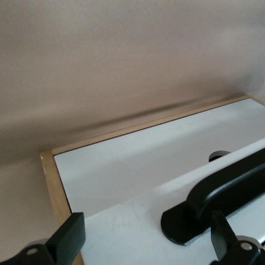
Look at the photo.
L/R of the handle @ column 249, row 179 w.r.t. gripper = right
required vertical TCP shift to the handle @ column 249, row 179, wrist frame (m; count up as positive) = 0.02
